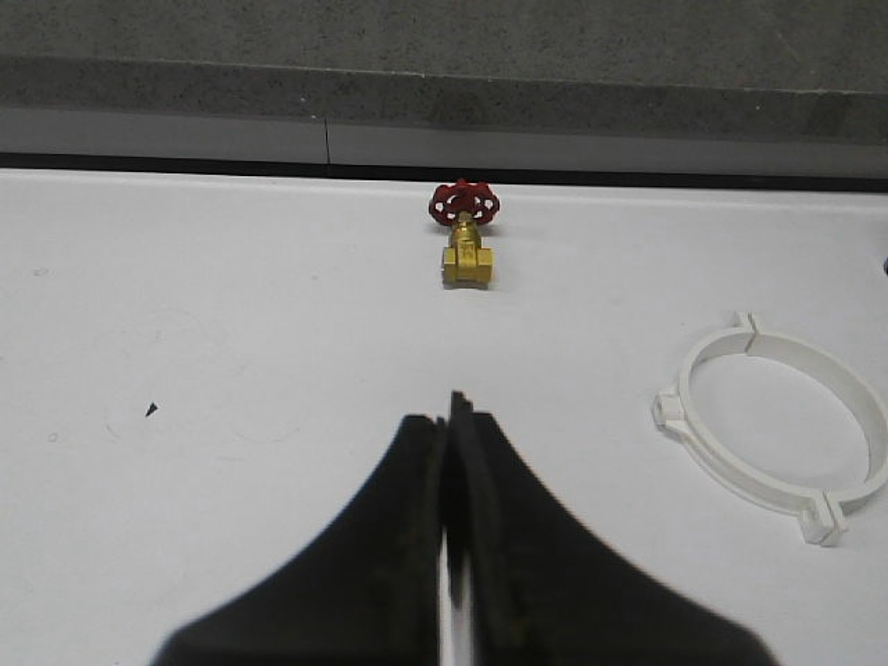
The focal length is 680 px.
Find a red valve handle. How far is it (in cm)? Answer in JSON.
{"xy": [464, 197], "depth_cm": 49.1}
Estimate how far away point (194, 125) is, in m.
0.525
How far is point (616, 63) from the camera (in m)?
0.514
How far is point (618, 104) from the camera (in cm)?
50.8
